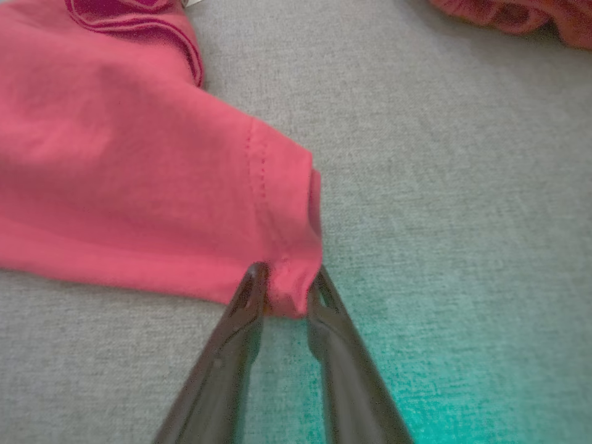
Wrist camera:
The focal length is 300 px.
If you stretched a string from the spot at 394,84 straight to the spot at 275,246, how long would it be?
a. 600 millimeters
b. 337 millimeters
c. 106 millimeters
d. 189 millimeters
c. 106 millimeters
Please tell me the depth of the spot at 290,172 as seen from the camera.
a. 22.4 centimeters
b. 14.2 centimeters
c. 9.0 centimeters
c. 9.0 centimeters
